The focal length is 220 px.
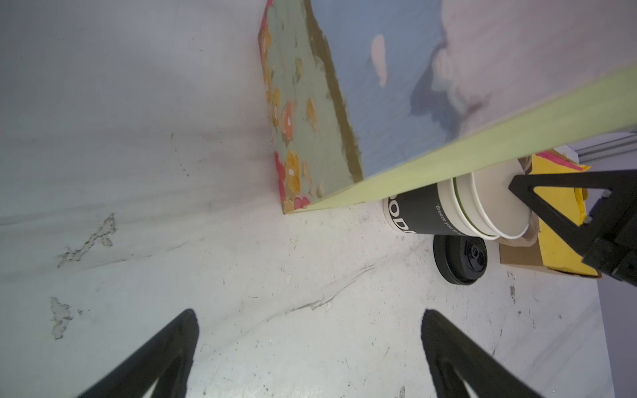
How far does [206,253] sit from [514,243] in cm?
41.5

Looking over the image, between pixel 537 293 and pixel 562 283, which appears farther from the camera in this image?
pixel 562 283

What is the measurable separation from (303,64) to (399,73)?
3.97 inches

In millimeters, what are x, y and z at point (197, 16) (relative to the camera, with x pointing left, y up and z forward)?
(129, 188, 250)

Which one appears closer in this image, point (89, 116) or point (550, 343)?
point (89, 116)

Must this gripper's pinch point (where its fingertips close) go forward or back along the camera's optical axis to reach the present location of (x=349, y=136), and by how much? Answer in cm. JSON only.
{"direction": "forward", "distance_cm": 2.6}

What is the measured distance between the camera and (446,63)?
71mm

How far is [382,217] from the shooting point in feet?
0.996

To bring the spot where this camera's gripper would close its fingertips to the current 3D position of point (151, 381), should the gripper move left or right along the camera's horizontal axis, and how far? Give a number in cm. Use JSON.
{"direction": "left", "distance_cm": 4.8}

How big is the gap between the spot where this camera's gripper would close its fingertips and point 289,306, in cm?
15.3

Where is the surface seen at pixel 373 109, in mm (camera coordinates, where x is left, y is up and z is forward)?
(-28, 37, 103)

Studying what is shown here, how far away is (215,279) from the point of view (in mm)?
212

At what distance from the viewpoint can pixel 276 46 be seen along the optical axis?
223 millimetres

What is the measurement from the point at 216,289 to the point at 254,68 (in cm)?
23.2

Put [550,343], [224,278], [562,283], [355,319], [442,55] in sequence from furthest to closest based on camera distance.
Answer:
[562,283], [550,343], [355,319], [224,278], [442,55]

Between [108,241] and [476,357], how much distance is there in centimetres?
24.9

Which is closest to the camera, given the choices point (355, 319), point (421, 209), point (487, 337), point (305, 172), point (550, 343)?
point (305, 172)

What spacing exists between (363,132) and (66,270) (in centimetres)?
23.9

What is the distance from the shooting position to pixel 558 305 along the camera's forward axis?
44.1 centimetres

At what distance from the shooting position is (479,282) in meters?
0.359

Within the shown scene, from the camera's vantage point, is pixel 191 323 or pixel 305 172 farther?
pixel 305 172

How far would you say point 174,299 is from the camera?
19.7 centimetres

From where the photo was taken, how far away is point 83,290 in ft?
0.572

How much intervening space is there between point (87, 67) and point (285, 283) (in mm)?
264

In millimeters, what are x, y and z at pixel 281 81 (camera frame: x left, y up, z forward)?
(30, 103, 216)

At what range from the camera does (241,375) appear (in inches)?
8.11

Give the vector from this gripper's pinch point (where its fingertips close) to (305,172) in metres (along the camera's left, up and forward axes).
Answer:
(0.005, 0.068, 0.087)
